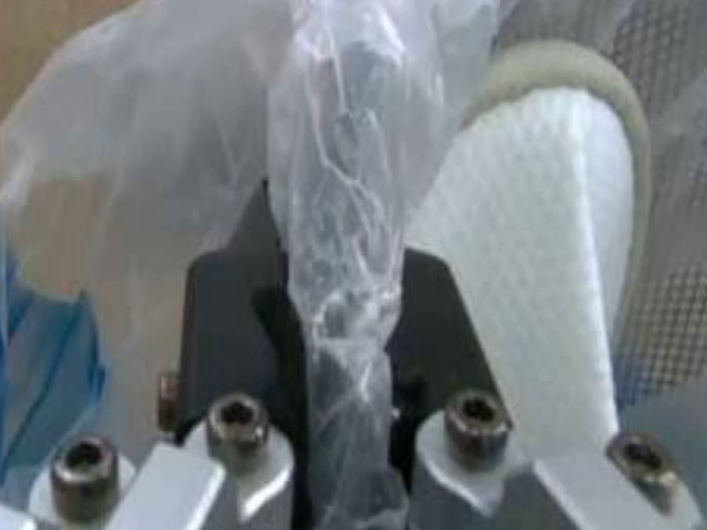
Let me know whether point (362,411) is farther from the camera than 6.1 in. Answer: No.
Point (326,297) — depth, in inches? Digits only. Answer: 4.0
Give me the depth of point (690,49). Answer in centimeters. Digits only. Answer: 20.1
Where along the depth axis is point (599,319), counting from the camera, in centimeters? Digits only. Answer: 17.9
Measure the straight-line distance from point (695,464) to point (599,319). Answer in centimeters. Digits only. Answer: 8.9
